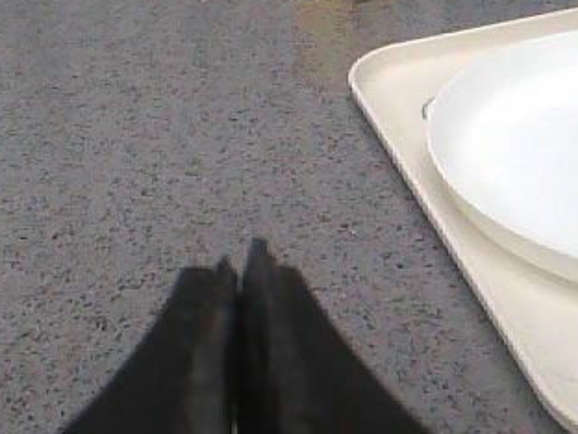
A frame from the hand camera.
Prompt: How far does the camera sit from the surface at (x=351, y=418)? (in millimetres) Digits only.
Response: 84

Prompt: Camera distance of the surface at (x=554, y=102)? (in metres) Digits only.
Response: 0.433

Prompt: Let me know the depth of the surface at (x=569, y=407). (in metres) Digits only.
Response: 0.277

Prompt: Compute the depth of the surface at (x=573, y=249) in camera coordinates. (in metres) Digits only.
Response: 0.347

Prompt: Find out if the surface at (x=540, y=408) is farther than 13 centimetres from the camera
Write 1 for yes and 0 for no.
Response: 1

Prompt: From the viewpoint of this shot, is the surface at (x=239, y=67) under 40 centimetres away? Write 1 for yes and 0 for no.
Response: 0

